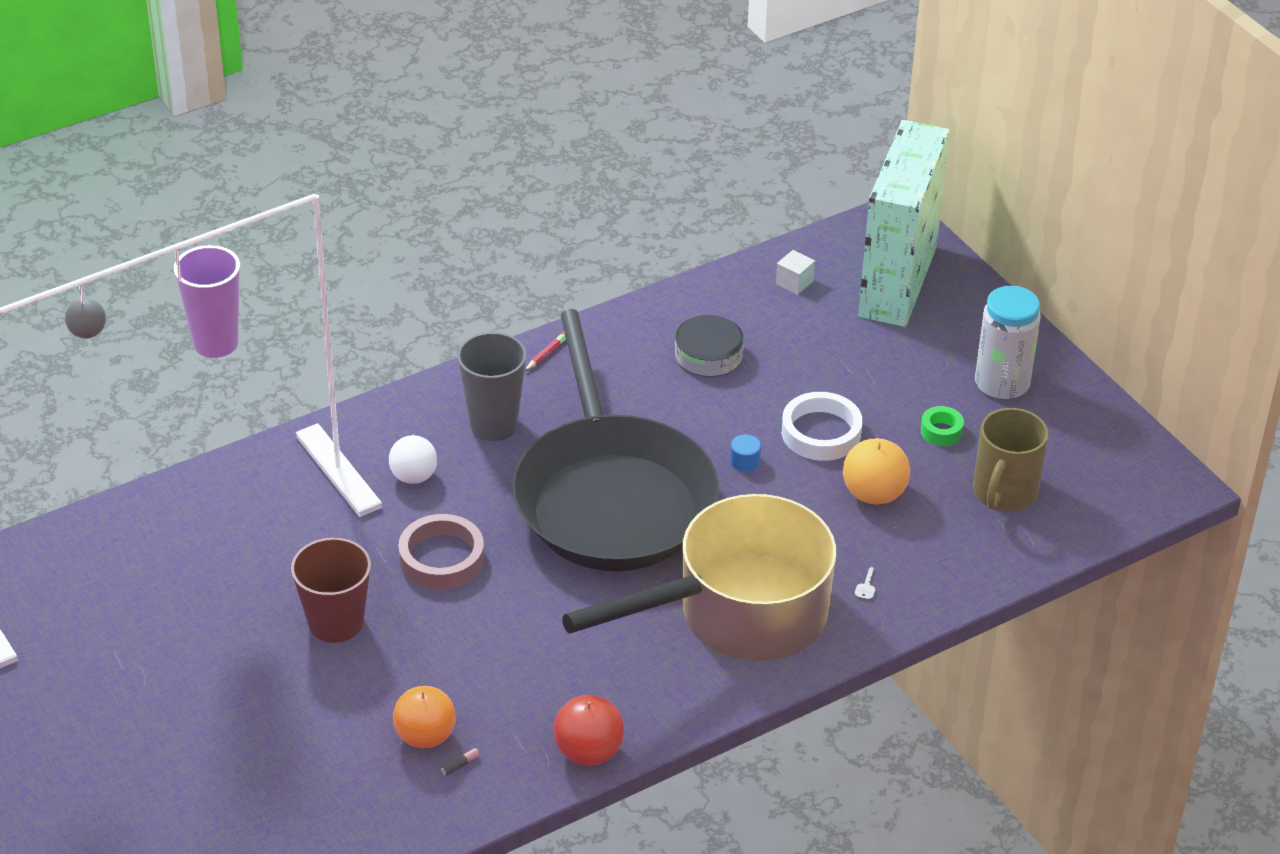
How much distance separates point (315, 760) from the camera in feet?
9.44

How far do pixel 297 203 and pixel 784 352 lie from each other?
2.417 feet

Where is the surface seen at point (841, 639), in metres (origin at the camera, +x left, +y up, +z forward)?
(-0.226, -0.238, 3.017)

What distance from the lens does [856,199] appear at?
504.6cm

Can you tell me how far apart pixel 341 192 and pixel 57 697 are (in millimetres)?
2225

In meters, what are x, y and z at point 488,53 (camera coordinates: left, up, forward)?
(0.302, 0.744, 5.369)

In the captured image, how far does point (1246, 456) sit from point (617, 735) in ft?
2.78

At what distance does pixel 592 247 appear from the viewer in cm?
492.9

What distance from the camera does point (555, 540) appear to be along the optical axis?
3118 mm

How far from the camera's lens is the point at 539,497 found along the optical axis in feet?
10.40

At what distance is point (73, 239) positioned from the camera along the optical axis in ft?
16.15

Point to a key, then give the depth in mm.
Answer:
(865,588), 3070 mm

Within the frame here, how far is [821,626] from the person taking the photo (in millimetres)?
3015

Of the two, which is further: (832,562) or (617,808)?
(617,808)

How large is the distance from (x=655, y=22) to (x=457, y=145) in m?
0.57

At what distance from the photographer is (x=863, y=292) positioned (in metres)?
3.39

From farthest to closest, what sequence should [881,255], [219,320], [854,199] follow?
[854,199] → [881,255] → [219,320]

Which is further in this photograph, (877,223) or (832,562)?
(877,223)
